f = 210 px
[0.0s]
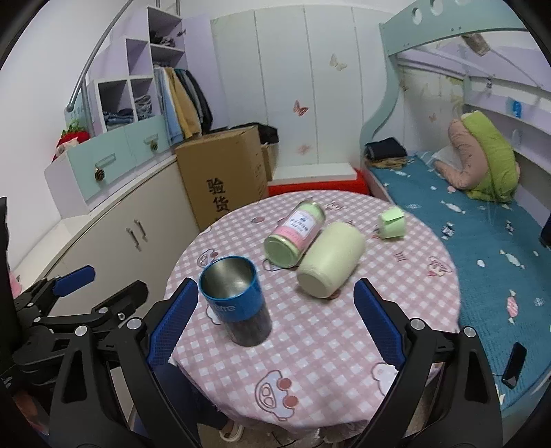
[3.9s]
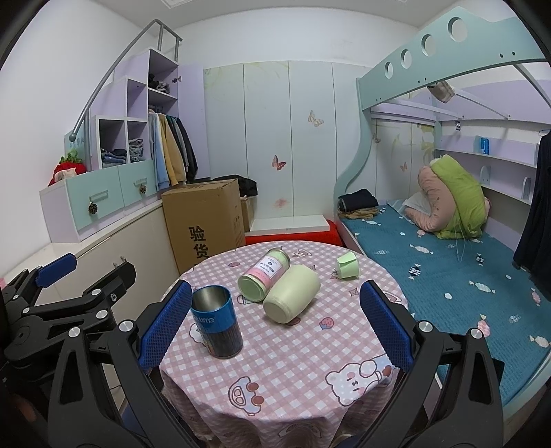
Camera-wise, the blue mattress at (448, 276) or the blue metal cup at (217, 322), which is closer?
The blue metal cup.
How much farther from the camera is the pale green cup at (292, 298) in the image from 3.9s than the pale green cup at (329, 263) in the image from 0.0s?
7.4 cm.
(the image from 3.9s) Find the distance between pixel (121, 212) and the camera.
96.0 cm.
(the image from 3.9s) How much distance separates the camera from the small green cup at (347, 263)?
46.1 cm.
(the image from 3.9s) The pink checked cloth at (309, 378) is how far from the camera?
24.6 cm.
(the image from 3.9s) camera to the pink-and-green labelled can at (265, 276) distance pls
43.0 cm.
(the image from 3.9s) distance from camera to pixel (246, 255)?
64.6 cm.
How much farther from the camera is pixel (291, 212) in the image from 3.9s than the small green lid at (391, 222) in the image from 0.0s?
159.9 cm.
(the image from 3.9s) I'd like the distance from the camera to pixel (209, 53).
145.4 cm.
